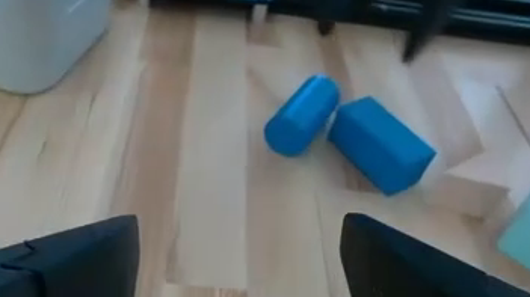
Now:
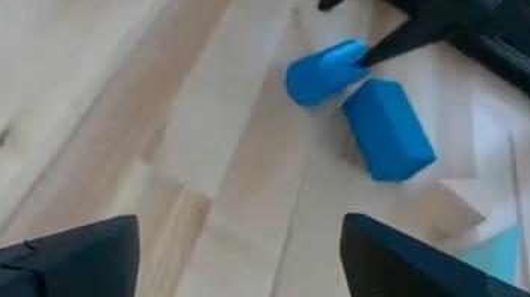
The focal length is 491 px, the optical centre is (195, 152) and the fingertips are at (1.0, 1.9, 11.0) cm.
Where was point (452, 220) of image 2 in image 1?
[478, 203]
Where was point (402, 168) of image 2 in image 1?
[407, 175]
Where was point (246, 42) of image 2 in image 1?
[217, 122]
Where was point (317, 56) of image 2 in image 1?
[288, 105]
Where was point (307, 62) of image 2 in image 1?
[280, 114]
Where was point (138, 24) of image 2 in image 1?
[114, 153]
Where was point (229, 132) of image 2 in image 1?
[235, 215]
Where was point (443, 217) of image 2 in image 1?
[468, 203]
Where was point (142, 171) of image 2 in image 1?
[171, 291]
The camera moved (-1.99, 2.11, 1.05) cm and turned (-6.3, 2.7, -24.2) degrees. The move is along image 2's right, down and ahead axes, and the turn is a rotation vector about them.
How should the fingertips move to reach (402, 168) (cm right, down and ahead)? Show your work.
In image 1: (407, 175)
Lens distortion: small
With the camera's turn undone = (407, 175) rotated by (6.3, -2.7, 24.2) degrees = (363, 201)
Disparity in x = 363 − 402 = -39 px
Pixels from centre = 363 − 195 = 168 px
Depth = (focal length × move right − pixels from centre × move ahead) / disparity = (491 × (-1.99) − 168 × 1.05) / (-39) = (-977.09 − 176.4) / (-39) = -1153.49 / (-39) = 29.6 cm
Right of the camera = (x − centre x) × depth / focal length = (402 − 195) × 29.6 / 491 = 12.5 cm
Down from the camera = (y − centre y) × depth / focal length = (168 − 152) × 29.6 / 491 = 1.0 cm
From the fingertips = (right, down, depth) − fingertips = (12.5, 1.0, 29.6) − (1.0, 1.9, 11.0) = (11.5, -0.9, 18.6) cm
Between the fingers? no
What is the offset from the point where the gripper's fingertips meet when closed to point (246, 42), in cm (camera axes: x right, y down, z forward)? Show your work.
In image 1: (217, 122)
Lens distortion: small
With the camera's turn undone = (217, 122) rotated by (6.3, -2.7, 24.2) degrees = (216, 76)
Disparity in y = 76 − 42 = 34 px
Pixels from centre = 76 − 152 = -76 px
Depth = (focal length × move down − pixels from centre × move ahead) / disparity = (491 × 2.11 − (-76) × 1.05) / 34 = (1036.01 − (-79.8)) / 34 = 1115.81 / 34 = 32.8 cm
Right of the camera = (x − centre x) × depth / focal length = (246 − 195) × 32.8 / 491 = 3.4 cm
Down from the camera = (y − centre y) × depth / focal length = (42 − 152) × 32.8 / 491 = -7.3 cm
From the fingertips = (right, down, depth) − fingertips = (3.4, -7.3, 32.8) − (1.0, 1.9, 11.0) = (2.4, -9.2, 21.8) cm
Between the fingers? no
